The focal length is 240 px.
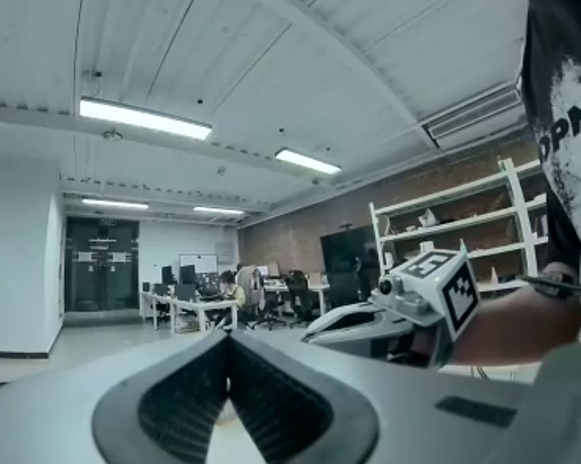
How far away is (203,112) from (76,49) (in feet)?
4.603

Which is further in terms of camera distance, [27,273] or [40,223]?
[40,223]

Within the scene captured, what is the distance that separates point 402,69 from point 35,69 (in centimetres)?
346.6

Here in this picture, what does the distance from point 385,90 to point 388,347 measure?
2.589m

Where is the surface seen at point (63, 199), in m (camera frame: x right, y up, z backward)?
(-4.207, 0.570, -3.133)

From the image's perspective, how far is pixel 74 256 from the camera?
136.93 inches

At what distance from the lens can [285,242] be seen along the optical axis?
5.509 meters

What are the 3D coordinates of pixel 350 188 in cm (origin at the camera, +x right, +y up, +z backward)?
(120.6, 83.6, -472.6)

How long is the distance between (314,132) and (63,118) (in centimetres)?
306.0

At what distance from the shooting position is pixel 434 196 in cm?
326.1

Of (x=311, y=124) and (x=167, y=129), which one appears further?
(x=311, y=124)

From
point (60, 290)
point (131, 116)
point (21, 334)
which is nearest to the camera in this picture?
point (131, 116)

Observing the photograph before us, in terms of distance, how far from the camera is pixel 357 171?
15.160 feet

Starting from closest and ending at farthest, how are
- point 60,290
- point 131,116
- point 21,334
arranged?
1. point 131,116
2. point 21,334
3. point 60,290

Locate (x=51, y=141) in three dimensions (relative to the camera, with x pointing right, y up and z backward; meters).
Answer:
(-2.940, 1.143, -1.880)

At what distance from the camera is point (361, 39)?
1.708m

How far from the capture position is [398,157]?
4208 millimetres

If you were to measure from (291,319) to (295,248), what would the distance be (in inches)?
61.14

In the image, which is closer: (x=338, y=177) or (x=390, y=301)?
(x=390, y=301)

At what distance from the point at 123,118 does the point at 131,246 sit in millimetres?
3482

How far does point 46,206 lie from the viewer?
2.163m

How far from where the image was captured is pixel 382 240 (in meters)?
3.738

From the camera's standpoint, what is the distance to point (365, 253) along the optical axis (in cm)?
413.9
